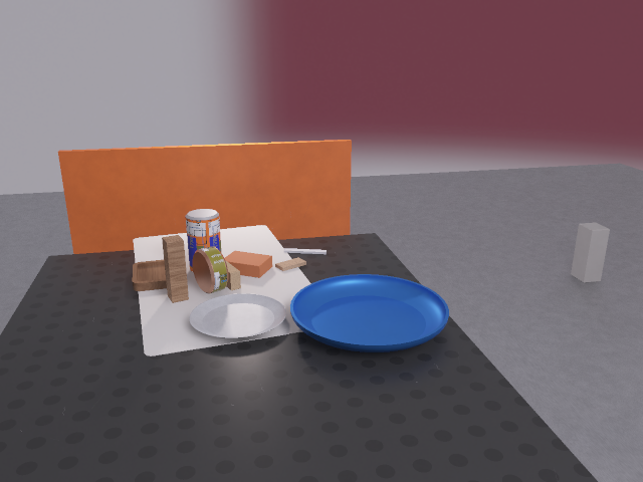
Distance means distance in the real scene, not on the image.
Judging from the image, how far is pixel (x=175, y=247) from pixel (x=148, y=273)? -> ~170mm
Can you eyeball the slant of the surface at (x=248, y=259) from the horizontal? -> ~1 degree
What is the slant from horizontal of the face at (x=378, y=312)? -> ~0 degrees
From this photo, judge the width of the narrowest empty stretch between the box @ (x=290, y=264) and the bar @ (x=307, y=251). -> ~45mm
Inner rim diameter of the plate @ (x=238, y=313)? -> ~161mm
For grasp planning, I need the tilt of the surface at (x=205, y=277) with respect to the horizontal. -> ~90 degrees
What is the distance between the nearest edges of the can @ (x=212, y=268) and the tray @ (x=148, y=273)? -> ~36mm
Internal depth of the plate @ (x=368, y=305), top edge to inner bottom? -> ~27mm
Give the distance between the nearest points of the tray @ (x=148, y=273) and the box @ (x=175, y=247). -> ~34mm
